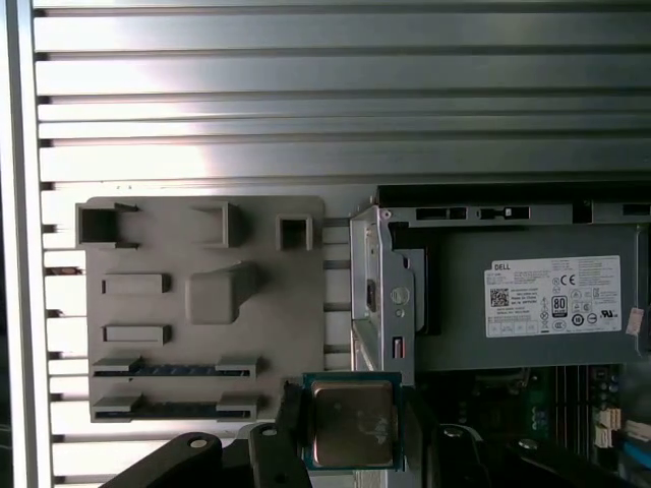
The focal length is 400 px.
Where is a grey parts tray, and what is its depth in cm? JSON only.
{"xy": [206, 285], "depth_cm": 23.1}
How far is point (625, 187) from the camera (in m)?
0.211
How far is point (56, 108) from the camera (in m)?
0.370
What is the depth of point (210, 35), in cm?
37.1
